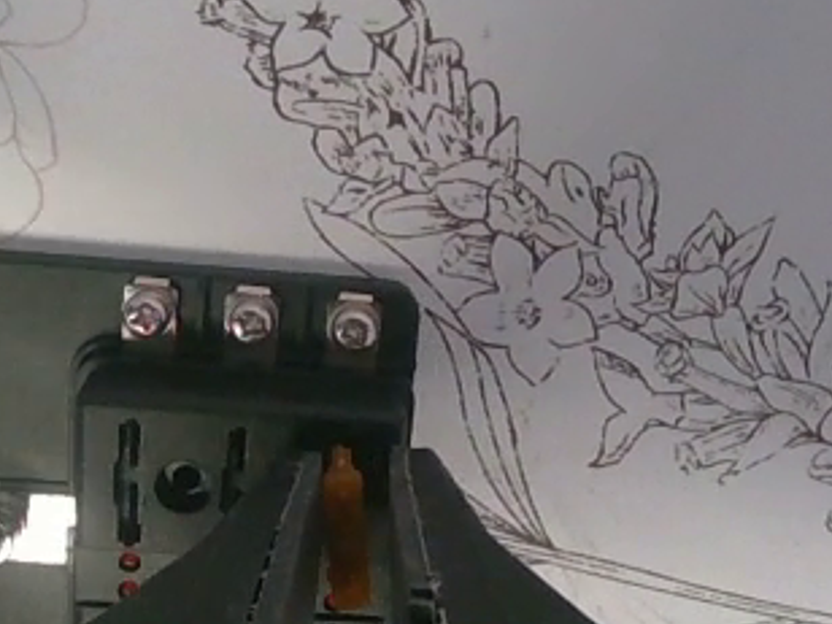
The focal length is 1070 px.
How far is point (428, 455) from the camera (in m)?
0.14
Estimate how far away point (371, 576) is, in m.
0.15
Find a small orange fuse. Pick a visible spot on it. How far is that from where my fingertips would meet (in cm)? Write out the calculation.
Where the fingertips would meet: at (324, 475), depth ≈ 14.9 cm
Small orange fuse: at (347, 517), depth ≈ 14.5 cm
Ahead = object depth - fingertip depth = 14.5 - 14.9 = -0.4 cm
Right of the fingertips ≈ 0.3 cm
Down from the fingertips ≈ 0.5 cm
Total distance = √(ahead² + right² + down²) = √((-0.4)² + 0.3² + 0.5²) = 0.7 cm
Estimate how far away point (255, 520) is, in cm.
11.2
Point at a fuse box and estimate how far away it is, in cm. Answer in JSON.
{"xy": [101, 463], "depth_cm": 15.1}
